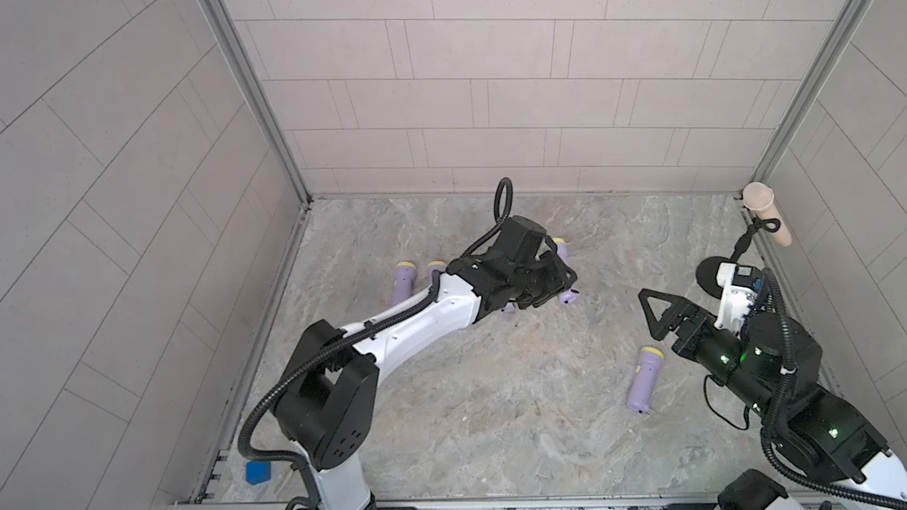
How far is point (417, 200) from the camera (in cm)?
120.0
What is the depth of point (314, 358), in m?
0.43
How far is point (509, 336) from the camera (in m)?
0.96
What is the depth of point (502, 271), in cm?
66.3
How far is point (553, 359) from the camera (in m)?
0.93
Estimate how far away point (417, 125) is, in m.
1.09
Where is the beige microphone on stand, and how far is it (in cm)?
(758, 196), 82.3 cm
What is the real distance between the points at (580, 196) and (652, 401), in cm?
54.3
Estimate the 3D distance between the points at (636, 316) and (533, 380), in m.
0.26
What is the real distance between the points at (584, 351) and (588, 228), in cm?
32.8
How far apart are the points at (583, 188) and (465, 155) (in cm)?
31.9
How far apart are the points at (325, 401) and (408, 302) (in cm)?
13.9
